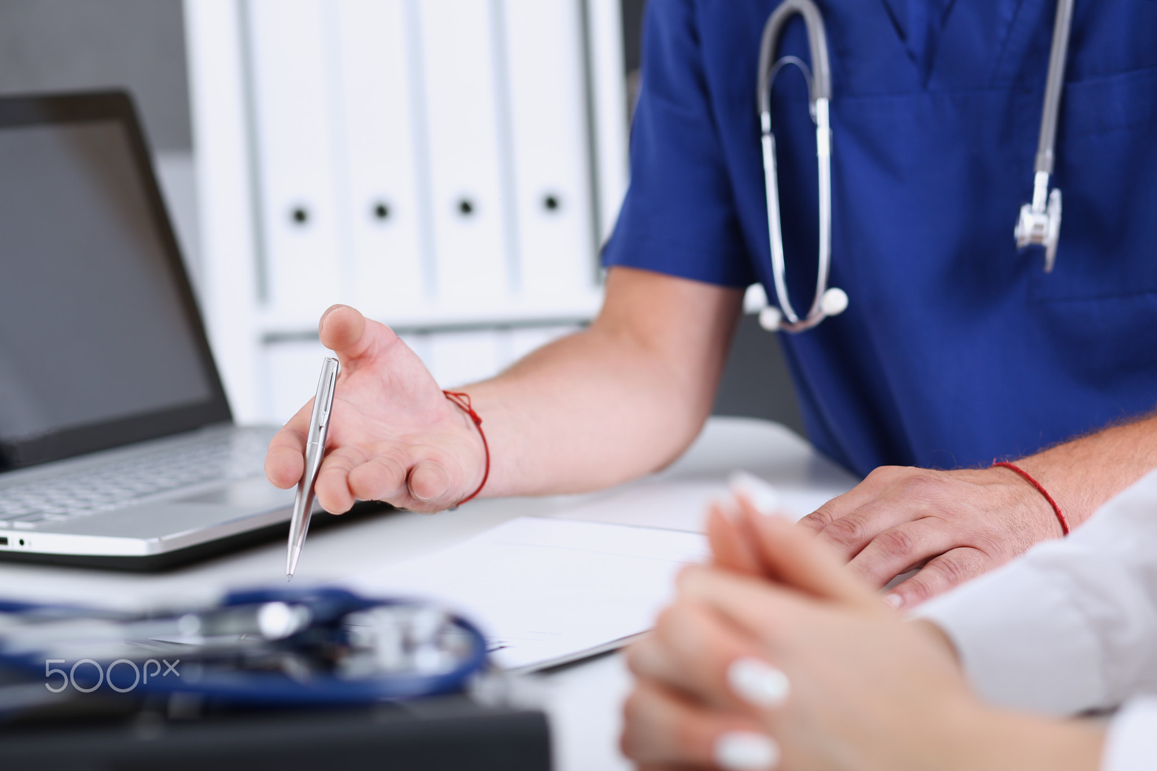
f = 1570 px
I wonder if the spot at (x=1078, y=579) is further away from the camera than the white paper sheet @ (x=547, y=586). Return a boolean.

false

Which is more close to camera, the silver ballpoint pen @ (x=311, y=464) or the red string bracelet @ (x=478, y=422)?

the silver ballpoint pen

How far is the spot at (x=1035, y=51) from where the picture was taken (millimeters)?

1239 millimeters

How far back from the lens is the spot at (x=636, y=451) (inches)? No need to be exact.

50 inches

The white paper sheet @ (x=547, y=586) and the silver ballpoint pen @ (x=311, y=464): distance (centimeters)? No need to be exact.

16 centimeters

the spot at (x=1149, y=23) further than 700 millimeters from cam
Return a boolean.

true

